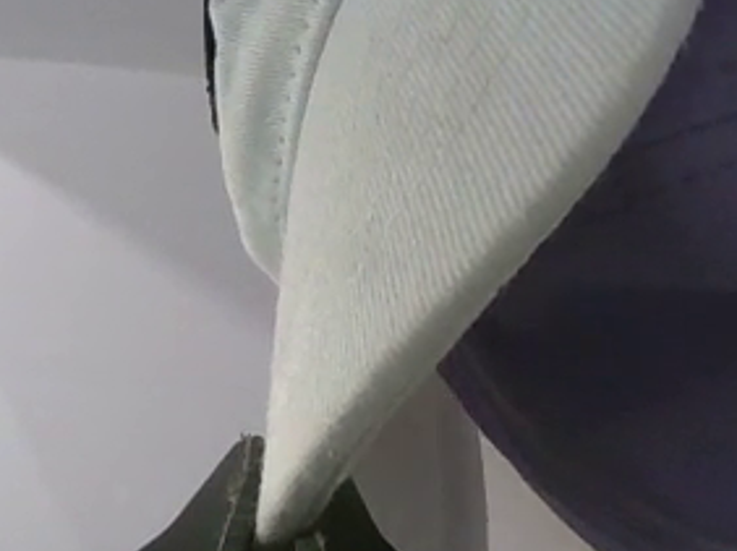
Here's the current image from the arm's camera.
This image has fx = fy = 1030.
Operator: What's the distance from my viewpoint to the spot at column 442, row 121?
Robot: 11.6 cm.
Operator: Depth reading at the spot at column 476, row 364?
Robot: 15.4 cm.
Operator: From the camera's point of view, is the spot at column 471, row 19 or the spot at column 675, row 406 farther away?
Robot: The spot at column 675, row 406.
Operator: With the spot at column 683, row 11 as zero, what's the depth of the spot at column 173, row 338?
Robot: 86.9 cm.
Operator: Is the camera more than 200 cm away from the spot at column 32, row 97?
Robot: No.
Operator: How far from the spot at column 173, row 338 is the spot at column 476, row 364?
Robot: 84.1 cm.
